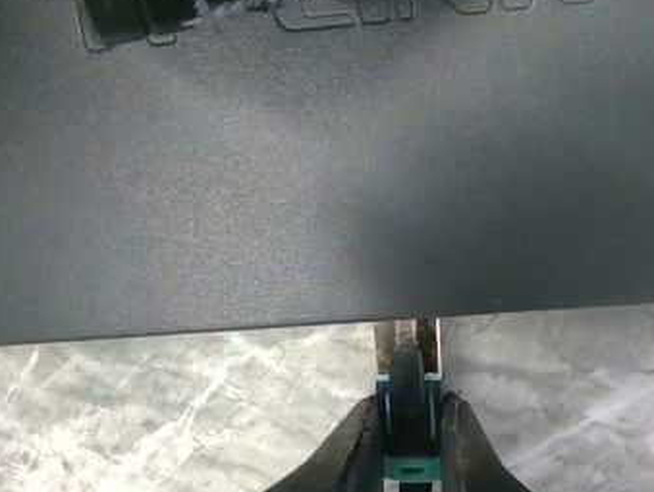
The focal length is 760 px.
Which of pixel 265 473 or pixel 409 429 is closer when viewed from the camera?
pixel 409 429

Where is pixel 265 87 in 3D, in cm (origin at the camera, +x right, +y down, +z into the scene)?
(-0.9, -2.3, 11.5)

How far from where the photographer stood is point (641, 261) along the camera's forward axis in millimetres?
110

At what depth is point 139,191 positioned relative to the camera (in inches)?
4.83

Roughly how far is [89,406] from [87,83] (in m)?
0.072

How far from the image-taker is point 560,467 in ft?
0.477

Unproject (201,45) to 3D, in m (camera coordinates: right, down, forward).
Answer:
(-0.017, -0.028, 0.116)

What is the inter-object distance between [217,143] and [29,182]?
0.030 meters

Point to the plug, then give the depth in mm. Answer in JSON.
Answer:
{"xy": [409, 415], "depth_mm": 133}

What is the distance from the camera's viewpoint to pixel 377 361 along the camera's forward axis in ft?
0.486

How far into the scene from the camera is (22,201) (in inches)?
4.98

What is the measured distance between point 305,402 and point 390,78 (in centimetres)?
7.1

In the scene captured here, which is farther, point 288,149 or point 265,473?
point 265,473

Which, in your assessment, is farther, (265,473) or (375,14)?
(265,473)

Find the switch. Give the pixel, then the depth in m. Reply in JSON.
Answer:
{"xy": [388, 116], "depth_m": 0.113}

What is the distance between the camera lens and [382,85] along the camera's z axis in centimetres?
11.2

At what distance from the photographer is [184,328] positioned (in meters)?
0.127

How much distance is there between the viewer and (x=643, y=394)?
13.9cm

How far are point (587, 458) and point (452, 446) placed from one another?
48 millimetres
